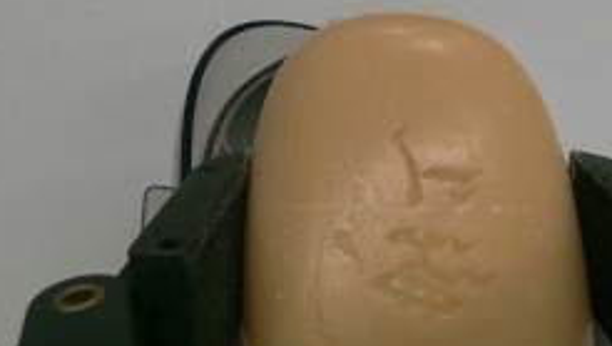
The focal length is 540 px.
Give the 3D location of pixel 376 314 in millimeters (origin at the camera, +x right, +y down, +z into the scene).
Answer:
(10, 19, 74)

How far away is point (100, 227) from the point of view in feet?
0.552

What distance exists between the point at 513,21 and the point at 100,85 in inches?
6.07

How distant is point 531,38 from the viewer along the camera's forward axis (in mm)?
197

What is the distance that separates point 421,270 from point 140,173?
123 millimetres

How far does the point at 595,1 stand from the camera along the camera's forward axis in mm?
205

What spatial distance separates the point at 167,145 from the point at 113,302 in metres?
0.118

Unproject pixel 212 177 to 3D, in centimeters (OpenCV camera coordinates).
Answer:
(-1.5, 0.1, 8.9)

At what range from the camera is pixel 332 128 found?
85 mm

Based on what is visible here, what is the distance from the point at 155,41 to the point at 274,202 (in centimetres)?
13.9

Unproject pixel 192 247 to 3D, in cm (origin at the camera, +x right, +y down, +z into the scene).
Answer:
(-1.4, 0.9, 7.0)

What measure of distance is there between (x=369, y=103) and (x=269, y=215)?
24mm

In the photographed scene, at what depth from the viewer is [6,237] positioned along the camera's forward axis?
6.61 inches

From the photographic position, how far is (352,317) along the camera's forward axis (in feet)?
0.243

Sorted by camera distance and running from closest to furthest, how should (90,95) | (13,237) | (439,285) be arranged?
(439,285)
(13,237)
(90,95)

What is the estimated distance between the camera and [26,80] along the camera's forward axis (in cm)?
19.5

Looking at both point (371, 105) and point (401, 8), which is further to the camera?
point (401, 8)

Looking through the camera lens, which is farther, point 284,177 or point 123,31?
point 123,31

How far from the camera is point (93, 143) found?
18.2 cm

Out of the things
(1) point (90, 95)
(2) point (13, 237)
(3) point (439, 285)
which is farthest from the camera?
(1) point (90, 95)

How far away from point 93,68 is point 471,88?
0.152 m

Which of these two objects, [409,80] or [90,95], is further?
[90,95]

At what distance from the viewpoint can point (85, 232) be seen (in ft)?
0.550
